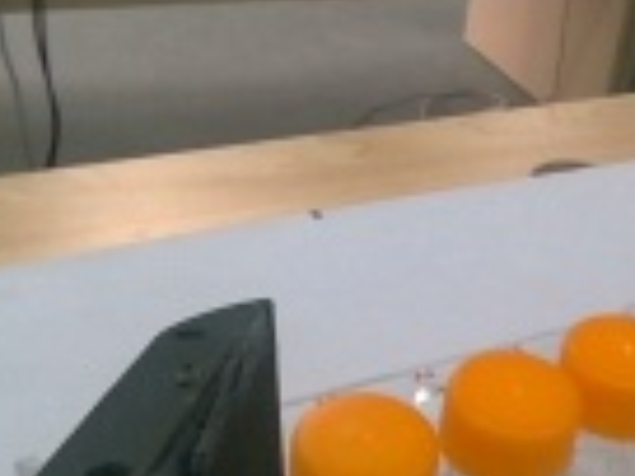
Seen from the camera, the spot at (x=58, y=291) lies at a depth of 37 cm.
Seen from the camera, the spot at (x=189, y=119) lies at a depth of 203 cm.
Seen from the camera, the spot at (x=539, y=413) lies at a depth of 14 cm.
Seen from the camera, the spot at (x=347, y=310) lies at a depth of 37 cm.
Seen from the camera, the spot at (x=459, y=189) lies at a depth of 45 cm.
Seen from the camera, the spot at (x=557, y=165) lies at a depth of 51 cm.
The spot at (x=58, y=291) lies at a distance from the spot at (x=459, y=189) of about 17 cm.
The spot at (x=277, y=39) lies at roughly 241 cm from the camera.
